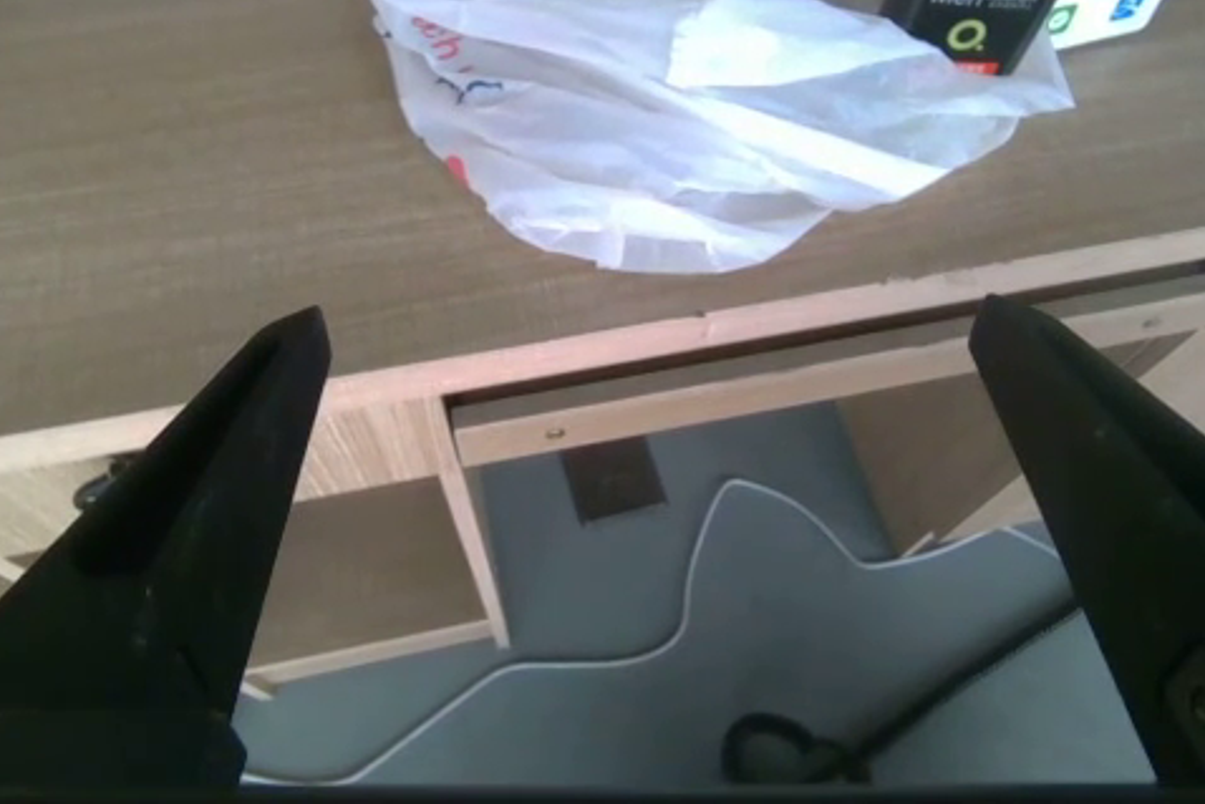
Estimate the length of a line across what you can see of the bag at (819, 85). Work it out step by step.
Actual size ≈ 31.4 cm
Endpoints: (394, 85), (1067, 85)
Size in the image = 1067 - 394 = 673 px
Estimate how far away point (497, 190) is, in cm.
35.1
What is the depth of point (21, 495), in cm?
38.2
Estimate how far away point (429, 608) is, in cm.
85.6
